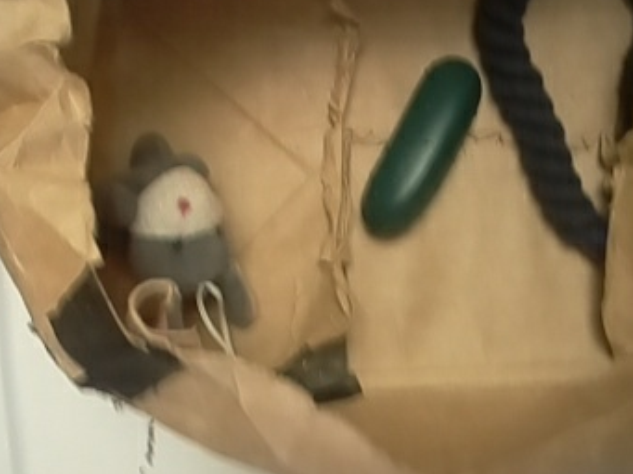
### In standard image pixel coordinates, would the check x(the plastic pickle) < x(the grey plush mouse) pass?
No

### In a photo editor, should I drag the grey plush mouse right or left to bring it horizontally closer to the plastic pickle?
Right

